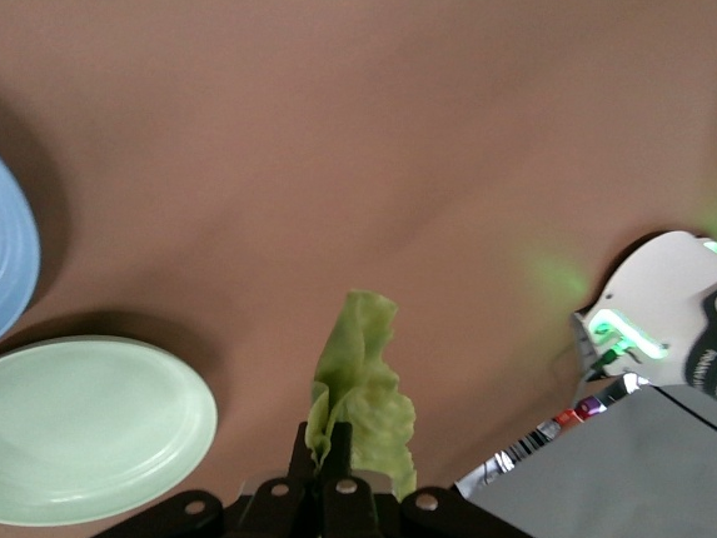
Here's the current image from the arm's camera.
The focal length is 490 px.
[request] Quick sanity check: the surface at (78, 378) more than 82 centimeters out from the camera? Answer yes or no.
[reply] no
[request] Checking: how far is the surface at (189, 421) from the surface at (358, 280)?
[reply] Straight line: 18.6 centimeters.
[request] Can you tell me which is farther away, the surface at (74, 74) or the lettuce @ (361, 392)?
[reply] The surface at (74, 74) is further away.
